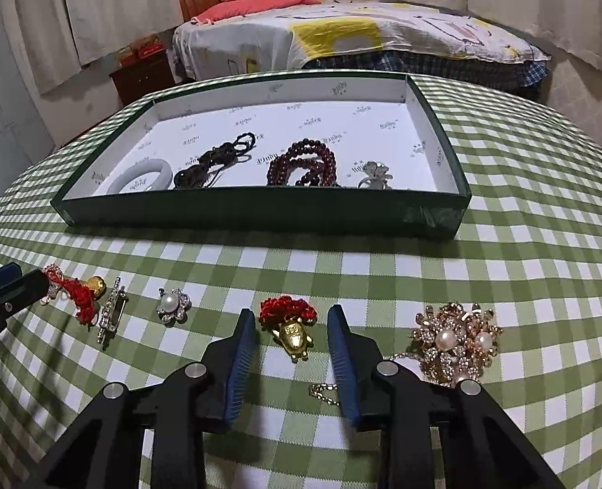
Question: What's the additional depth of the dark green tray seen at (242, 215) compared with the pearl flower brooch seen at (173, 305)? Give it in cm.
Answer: 2.3 centimetres.

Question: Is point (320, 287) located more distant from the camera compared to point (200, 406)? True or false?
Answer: True.

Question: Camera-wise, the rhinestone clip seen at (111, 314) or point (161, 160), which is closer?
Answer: The rhinestone clip seen at (111, 314).

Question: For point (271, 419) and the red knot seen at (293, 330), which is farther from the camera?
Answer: The red knot seen at (293, 330).

